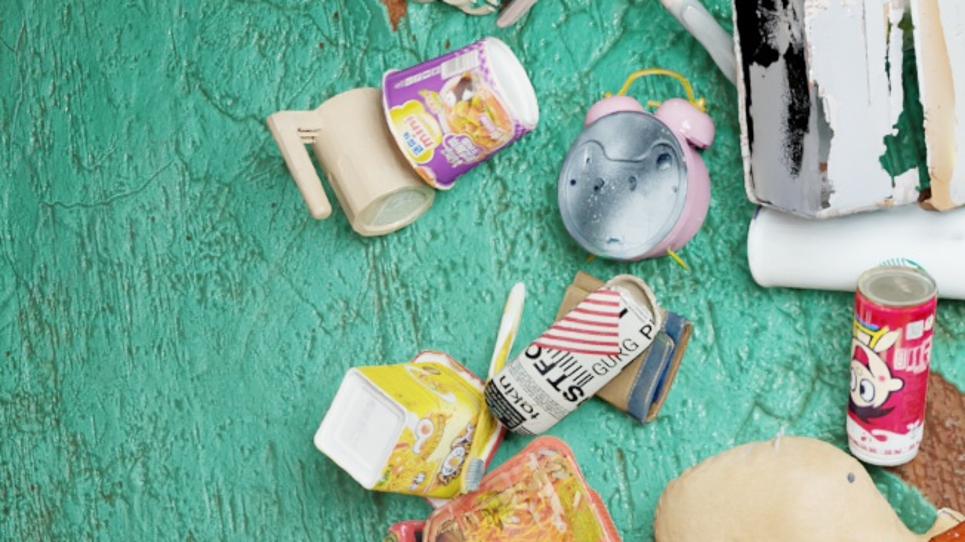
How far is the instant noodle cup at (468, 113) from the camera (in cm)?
113.9
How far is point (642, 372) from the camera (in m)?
1.073
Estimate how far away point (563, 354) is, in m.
1.028
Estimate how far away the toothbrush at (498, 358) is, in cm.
111.1
